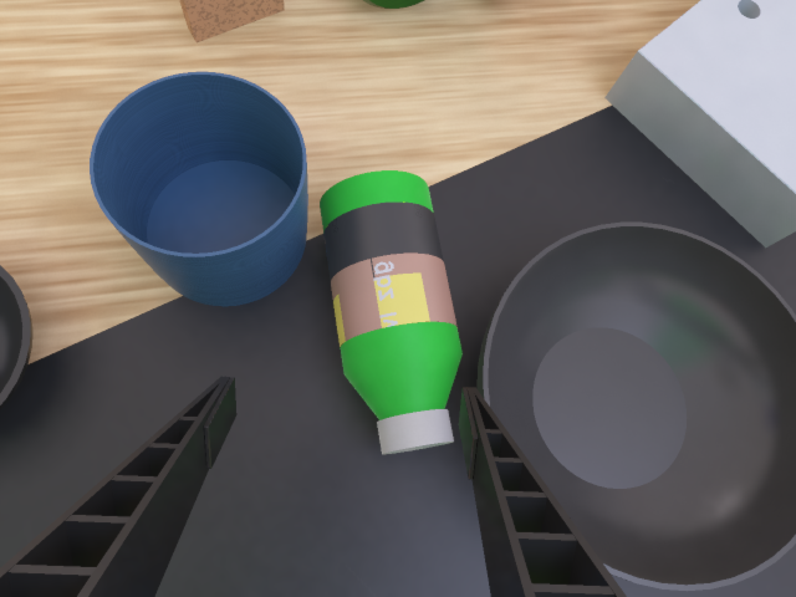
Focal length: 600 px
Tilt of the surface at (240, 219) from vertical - 90°
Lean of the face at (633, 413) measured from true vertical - 90°
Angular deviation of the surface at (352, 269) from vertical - 48°
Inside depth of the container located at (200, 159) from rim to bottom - 6.2 cm
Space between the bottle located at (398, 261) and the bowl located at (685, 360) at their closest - 0.7 cm
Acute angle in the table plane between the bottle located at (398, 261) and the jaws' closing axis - 78°
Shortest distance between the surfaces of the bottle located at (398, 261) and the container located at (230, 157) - 0.5 cm
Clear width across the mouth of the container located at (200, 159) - 7.7 cm
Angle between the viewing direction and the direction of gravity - 19°
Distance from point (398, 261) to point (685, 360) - 15.4 cm
